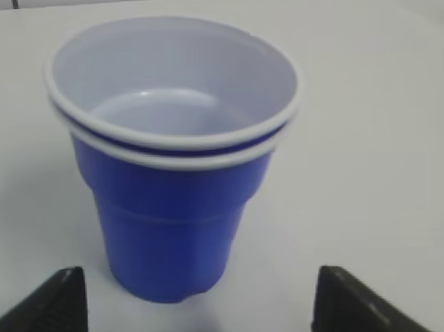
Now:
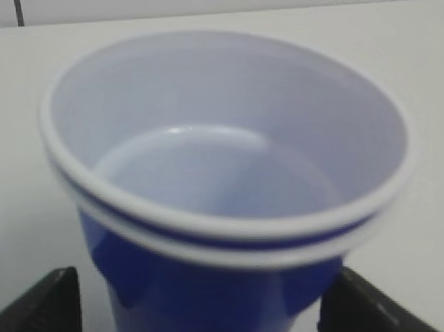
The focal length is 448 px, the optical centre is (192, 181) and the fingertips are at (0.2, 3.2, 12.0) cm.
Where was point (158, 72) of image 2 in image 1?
[135, 46]
